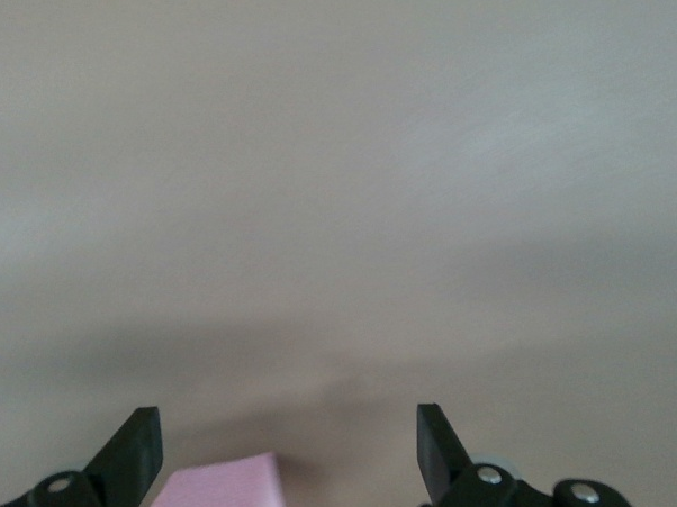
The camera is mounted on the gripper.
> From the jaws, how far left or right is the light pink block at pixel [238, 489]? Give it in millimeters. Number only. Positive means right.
-31
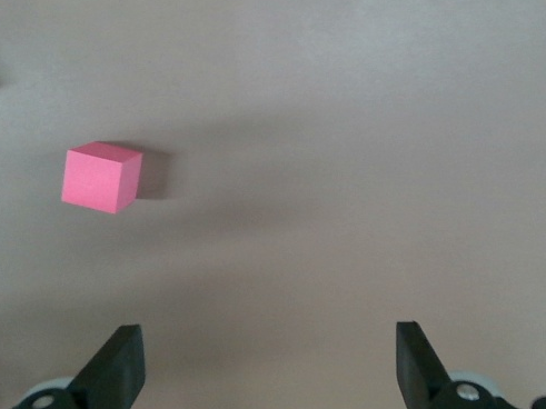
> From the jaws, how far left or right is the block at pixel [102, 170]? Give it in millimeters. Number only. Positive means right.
-198
